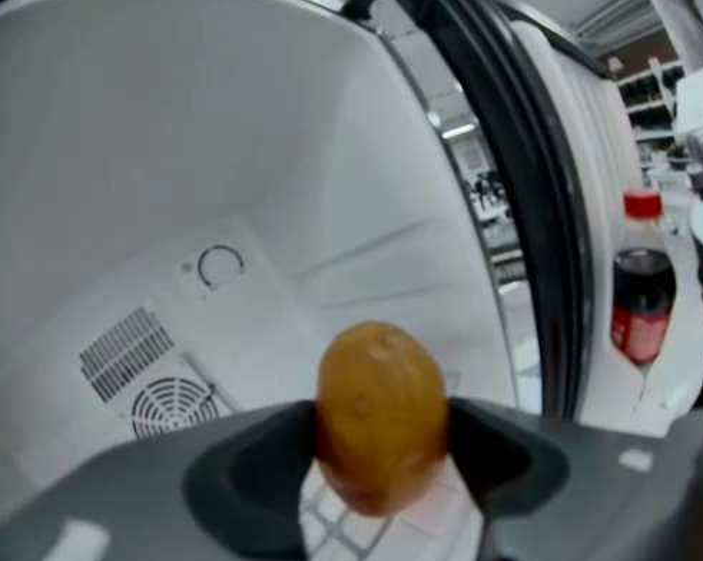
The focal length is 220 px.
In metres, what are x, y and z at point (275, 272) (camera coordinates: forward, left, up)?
(0.240, 0.085, 0.009)

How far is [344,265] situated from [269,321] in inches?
4.53

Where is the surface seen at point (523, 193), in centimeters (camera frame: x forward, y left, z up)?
(8.2, -8.1, 4.4)

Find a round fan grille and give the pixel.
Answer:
(173, 408)

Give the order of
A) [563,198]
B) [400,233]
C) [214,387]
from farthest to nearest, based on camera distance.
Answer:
1. [214,387]
2. [400,233]
3. [563,198]

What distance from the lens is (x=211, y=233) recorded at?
20.2cm

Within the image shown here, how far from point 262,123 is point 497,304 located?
175 millimetres

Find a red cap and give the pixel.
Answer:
[643, 205]

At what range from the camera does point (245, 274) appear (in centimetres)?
22.0

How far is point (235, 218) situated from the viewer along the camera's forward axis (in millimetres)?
215

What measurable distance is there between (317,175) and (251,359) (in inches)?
7.15

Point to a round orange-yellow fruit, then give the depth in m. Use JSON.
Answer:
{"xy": [378, 408], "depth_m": 0.068}

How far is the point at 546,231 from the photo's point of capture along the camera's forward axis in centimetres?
8.1

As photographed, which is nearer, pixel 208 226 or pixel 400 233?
pixel 400 233

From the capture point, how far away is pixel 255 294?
0.732ft

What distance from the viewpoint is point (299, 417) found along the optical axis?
71 millimetres

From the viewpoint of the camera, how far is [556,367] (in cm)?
10.4

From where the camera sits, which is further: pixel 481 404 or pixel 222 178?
pixel 222 178

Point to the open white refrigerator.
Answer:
(108, 145)

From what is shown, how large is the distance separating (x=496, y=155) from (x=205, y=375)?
268 mm

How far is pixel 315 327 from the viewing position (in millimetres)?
250
